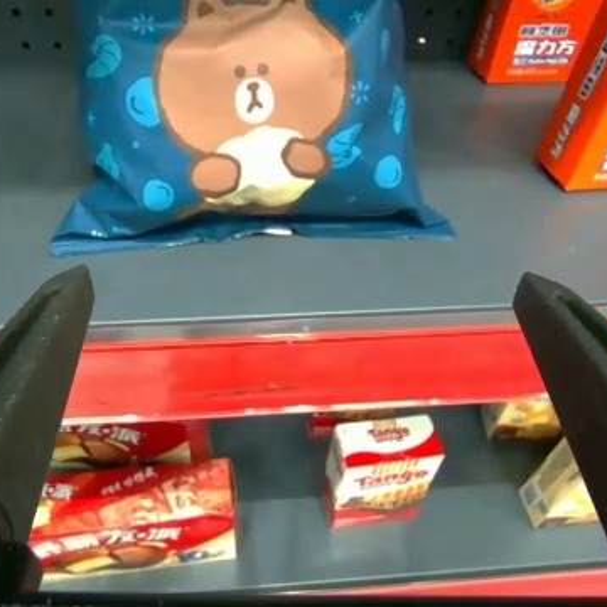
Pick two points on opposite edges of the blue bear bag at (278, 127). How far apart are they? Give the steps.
Actual span ≈ 15.9 cm
Edge pixels: (85, 127), (408, 127)
Span in the image = 408 − 85 = 323 px
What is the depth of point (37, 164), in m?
0.342
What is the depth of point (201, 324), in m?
0.255
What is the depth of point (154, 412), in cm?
26.3
